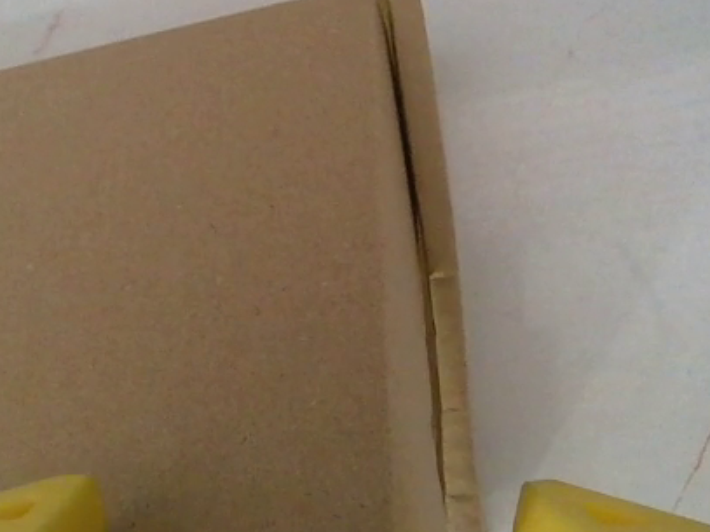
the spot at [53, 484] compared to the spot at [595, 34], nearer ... spot at [53, 484]
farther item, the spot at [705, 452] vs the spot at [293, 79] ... spot at [705, 452]
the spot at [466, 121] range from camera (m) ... 0.22
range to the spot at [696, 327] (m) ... 0.21
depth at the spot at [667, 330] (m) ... 0.21
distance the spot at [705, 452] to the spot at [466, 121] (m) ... 0.12
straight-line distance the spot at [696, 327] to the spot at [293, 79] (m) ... 0.14
